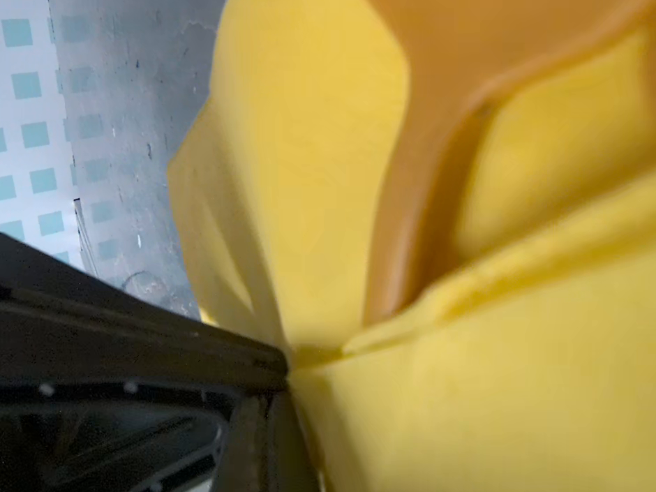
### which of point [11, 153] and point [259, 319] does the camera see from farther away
point [11, 153]

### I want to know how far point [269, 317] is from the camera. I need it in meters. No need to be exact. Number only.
0.11

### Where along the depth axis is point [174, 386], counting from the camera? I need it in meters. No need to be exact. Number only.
0.09

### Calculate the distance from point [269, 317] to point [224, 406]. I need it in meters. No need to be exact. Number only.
0.02

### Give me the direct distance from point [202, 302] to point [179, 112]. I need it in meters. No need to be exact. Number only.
0.06

